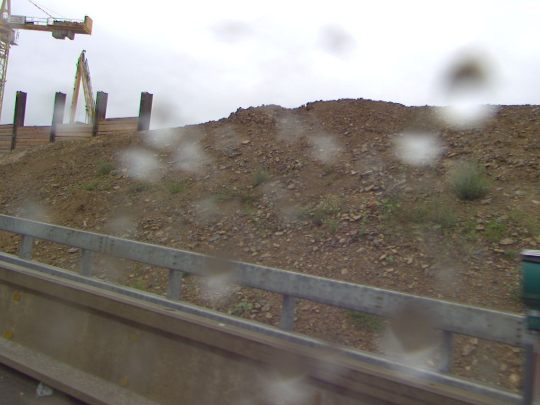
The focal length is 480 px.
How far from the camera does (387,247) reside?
784 cm

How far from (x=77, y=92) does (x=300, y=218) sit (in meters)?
50.2

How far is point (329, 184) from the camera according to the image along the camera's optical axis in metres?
10.4

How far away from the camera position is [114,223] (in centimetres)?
1118

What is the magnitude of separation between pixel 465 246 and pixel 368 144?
4883 mm

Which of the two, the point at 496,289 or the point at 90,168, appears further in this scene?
the point at 90,168

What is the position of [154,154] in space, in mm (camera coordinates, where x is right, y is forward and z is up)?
(-3378, 14824, 1345)

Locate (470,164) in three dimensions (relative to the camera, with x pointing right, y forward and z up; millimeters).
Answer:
(3746, 8746, 683)

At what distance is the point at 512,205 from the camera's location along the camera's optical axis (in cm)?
814

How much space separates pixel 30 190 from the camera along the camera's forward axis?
14.8 meters

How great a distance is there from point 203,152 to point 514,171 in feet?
27.1

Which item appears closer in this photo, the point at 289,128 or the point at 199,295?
the point at 199,295

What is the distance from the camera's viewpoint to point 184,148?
576 inches

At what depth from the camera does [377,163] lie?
10748 millimetres

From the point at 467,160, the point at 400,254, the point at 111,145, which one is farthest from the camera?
the point at 111,145

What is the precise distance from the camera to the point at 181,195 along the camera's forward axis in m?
11.4

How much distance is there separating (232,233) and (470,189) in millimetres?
4613

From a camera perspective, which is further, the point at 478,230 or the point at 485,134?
the point at 485,134

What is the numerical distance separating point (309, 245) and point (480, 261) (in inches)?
114

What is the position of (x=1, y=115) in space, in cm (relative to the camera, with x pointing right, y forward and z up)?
(-4347, 8383, 1344)

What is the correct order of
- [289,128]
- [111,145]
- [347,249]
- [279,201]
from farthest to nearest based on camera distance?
[111,145]
[289,128]
[279,201]
[347,249]

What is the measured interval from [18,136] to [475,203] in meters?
25.1

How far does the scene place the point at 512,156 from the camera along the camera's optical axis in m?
9.57
